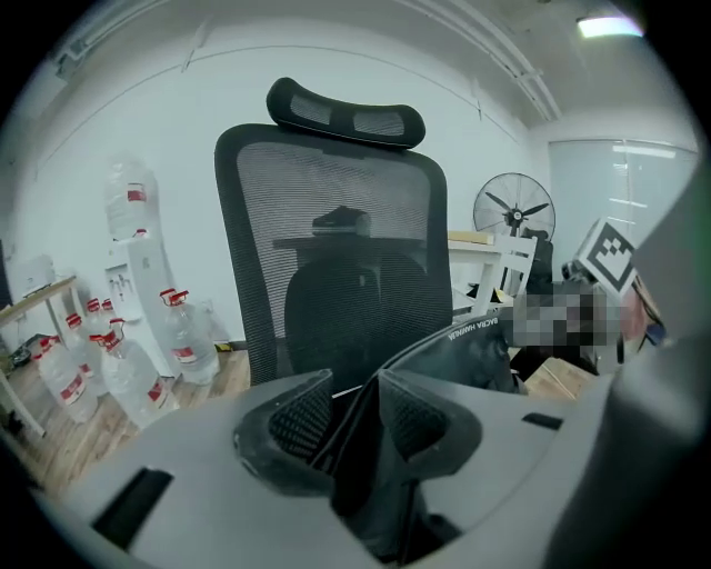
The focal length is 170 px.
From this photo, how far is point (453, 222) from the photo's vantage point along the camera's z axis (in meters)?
1.249

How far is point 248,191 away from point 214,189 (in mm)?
897

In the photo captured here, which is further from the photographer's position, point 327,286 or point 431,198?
point 431,198

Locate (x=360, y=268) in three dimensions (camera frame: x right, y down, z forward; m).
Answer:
(0.010, -0.032, 0.324)

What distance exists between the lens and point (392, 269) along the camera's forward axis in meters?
0.344

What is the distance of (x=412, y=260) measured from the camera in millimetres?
361

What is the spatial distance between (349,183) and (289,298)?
0.273 metres

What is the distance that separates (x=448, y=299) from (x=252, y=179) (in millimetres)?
508

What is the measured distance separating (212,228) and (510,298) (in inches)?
77.60

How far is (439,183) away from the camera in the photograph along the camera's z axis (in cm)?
39.1

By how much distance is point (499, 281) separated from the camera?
1.242 m

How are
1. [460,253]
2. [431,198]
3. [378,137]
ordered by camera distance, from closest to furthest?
1. [378,137]
2. [431,198]
3. [460,253]

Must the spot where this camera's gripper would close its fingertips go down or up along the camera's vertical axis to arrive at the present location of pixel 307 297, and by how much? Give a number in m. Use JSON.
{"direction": "up", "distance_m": 0.031}

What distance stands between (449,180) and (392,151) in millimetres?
1135

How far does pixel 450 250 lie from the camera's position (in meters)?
0.492

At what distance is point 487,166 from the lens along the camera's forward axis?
115.8cm

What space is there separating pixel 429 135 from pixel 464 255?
1.131 m

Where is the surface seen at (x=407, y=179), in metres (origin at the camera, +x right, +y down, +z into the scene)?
(0.132, -0.269, 0.376)

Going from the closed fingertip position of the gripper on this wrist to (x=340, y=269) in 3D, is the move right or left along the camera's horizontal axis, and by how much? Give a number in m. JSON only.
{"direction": "left", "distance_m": 0.036}

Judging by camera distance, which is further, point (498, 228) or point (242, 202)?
point (498, 228)

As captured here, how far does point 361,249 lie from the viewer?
0.326 m

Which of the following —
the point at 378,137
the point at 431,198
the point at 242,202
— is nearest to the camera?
the point at 242,202

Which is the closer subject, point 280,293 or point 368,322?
point 280,293

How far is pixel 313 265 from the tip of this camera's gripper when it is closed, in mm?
223

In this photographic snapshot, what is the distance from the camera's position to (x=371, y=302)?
331mm

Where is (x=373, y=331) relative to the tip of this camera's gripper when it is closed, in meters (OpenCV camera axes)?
(0.030, 0.042, 0.223)

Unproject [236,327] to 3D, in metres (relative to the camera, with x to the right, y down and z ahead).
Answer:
(-0.860, 0.306, 1.043)
